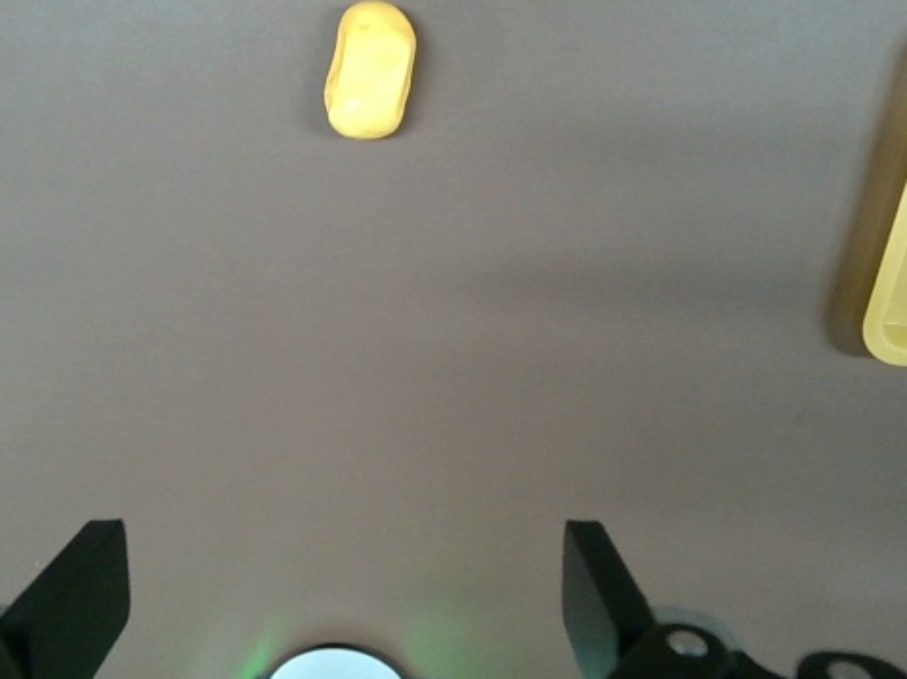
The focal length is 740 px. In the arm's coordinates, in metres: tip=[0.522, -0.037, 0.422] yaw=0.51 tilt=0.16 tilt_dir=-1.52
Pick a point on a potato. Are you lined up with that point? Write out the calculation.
Potato: at (369, 71)
Where the gripper would land: (418, 244)
Error right in the image ≈ -0.028 m
Error up in the image ≈ 0.129 m
Image right, in the arm's axes = (cos(yaw), sin(yaw)) = (cos(0.51), sin(0.51)) = (0.873, 0.488)
Image up, in the arm's axes = (-sin(yaw), cos(yaw)) = (-0.488, 0.873)
Move = error right × image right + error up × image up = -0.028 × (0.873, 0.488) + 0.129 × (-0.488, 0.873) = (-0.087, 0.099) m
Target = tip + move = (0.522, -0.037) + (-0.087, 0.099) = (0.435, 0.062) m
Distance to move = √((-0.087)² + 0.099²) = 0.132 m
Lined up (within 0.02 m)? 0.132 ≥ 0.02, so no
